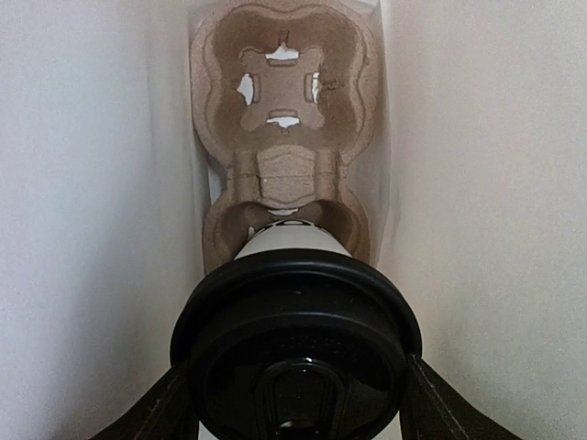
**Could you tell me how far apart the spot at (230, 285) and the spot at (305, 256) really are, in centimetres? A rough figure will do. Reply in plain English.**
roughly 2 centimeters

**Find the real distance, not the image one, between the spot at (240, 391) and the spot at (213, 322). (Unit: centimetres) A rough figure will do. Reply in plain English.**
approx 2 centimeters

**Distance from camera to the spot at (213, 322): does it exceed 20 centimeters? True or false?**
false

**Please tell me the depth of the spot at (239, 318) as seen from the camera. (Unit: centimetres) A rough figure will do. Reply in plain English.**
Depth: 8 centimeters.

